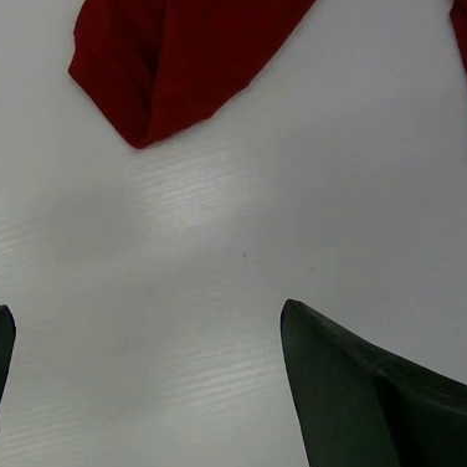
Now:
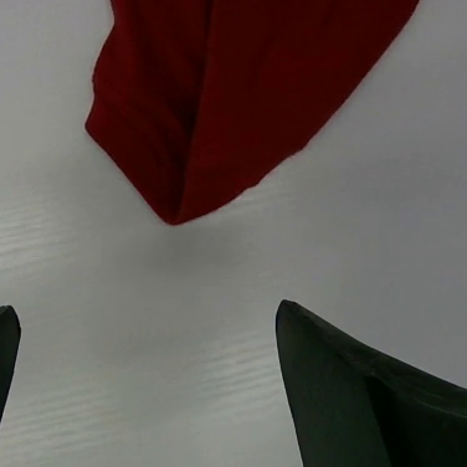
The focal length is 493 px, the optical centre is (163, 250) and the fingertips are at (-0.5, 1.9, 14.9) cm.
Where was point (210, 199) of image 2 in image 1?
[171, 124]
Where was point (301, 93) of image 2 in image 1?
[242, 42]
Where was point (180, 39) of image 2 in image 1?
out of view
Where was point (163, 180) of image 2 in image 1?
[132, 113]
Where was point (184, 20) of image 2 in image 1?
out of view
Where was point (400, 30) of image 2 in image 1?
[314, 1]
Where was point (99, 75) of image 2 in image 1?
[80, 28]
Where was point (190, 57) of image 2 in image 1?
[153, 13]
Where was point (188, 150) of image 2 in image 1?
[153, 86]
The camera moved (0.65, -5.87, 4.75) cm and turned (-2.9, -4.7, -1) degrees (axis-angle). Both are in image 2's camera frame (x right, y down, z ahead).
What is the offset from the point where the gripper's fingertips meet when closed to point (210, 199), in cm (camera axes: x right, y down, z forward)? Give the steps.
Same point in image 1: (171, 124)
Lens distortion: small
Corrected for the turn = (171, 124) rotated by (2.9, 4.7, 1) degrees = (214, 97)
Shift in y = 97 - 199 = -102 px
Pixels from centre = 97 - 250 = -153 px
Depth = (focal length * move down - pixels from centre * move ahead) / shift = (493 * (-5.87) - (-153) * 4.75) / (-102) = (-2893.91 - (-726.75)) / (-102) = -2167.16 / (-102) = 21.2 cm
Right of the camera = (x - centre x) * depth / focal length = (210 - 163) * 21.2 / 493 = 2.0 cm
Down from the camera = (y - centre y) * depth / focal length = (199 - 250) * 21.2 / 493 = -2.2 cm
Offset = (right, down, depth) - fingertips = (2.0, -2.2, 21.2) - (-0.5, 1.9, 14.9) = (2.5, -4.1, 6.3) cm
Between the fingers? no
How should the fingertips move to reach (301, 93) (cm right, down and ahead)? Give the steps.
Same point in image 1: (242, 42)
Lens distortion: small
Corrected for the turn = (242, 42) rotated by (2.9, 4.7, 1) degrees = (291, 10)
Shift in y = 10 - 93 = -83 px
Pixels from centre = 10 - 250 = -240 px
Depth = (focal length * move down - pixels from centre * move ahead) / shift = (493 * (-5.87) - (-240) * 4.75) / (-83) = (-2893.91 - (-1140)) / (-83) = -1753.91 / (-83) = 21.1 cm
Right of the camera = (x - centre x) * depth / focal length = (301 - 163) * 21.1 / 493 = 5.9 cm
Down from the camera = (y - centre y) * depth / focal length = (93 - 250) * 21.1 / 493 = -6.7 cm
Offset = (right, down, depth) - fingertips = (5.9, -6.7, 21.1) - (-0.5, 1.9, 14.9) = (6.4, -8.6, 6.2) cm
Between the fingers? no
